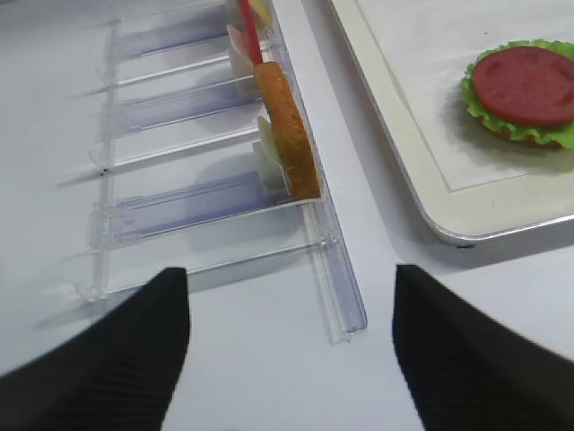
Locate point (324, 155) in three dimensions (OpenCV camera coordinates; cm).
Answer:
(2.9, -3.2, 35.8)

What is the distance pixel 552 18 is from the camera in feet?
1.33

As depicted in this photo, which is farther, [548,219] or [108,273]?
[108,273]

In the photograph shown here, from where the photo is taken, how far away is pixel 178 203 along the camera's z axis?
0.35 metres

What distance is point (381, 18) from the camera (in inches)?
17.42

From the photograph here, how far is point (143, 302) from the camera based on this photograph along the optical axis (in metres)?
0.10

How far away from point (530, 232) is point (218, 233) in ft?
0.71

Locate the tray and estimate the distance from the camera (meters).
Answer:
(421, 171), 0.333 meters

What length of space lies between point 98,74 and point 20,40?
0.14 m

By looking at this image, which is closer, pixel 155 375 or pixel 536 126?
pixel 155 375

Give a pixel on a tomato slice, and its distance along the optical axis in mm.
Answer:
(525, 85), 328 mm

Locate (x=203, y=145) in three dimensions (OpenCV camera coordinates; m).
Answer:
(-0.074, -0.043, 0.382)

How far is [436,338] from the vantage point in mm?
90

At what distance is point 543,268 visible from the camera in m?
0.28

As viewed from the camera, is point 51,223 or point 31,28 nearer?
point 51,223

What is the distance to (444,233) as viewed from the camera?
285mm

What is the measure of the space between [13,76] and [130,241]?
0.908 feet

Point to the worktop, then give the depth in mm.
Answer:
(270,378), 267 mm

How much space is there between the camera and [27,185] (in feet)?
1.26

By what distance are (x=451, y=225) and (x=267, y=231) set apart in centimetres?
13.0
